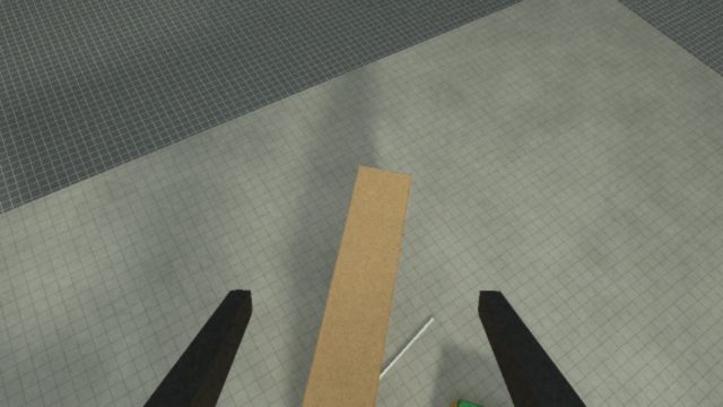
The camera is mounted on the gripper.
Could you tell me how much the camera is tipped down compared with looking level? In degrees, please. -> 60
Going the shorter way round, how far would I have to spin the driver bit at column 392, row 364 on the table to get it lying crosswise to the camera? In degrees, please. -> 46
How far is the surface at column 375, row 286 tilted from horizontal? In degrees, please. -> 0
